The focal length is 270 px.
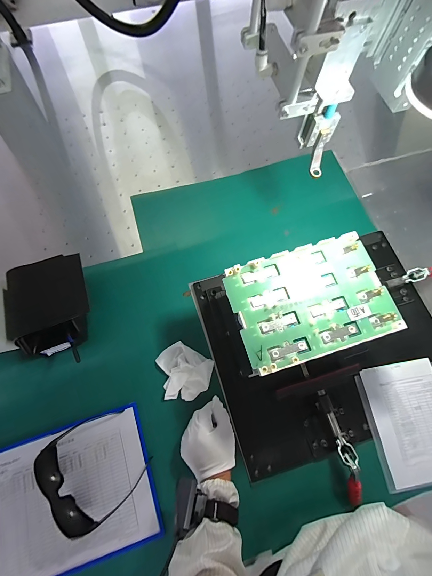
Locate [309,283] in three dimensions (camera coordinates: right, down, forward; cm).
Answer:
(15.5, -0.8, 45.2)

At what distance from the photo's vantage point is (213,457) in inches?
17.79

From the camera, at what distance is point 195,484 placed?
1.458 ft

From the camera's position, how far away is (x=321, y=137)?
43.0cm

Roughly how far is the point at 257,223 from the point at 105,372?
0.505 metres

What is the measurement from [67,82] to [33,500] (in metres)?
1.290

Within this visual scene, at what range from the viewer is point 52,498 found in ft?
1.466

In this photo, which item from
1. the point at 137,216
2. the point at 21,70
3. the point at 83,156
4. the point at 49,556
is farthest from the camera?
the point at 21,70

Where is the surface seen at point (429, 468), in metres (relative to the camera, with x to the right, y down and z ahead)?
(0.388, 0.329, 0.497)

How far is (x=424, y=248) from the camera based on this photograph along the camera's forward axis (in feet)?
2.143

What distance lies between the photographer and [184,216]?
0.700 metres

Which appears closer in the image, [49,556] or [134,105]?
[49,556]

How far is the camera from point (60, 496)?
0.462 m

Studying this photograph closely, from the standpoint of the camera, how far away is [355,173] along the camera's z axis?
71.1 centimetres

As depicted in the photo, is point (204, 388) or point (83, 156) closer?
point (204, 388)

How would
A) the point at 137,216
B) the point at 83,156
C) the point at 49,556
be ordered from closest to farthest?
the point at 49,556
the point at 137,216
the point at 83,156

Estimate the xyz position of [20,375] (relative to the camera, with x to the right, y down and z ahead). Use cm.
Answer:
(-37.7, 16.8, 52.6)

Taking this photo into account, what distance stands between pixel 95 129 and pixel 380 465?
3.397ft

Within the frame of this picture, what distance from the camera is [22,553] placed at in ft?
1.496

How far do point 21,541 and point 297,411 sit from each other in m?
0.526

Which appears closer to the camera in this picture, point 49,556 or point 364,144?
point 49,556

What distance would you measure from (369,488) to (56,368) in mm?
625

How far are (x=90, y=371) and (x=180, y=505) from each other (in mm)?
291
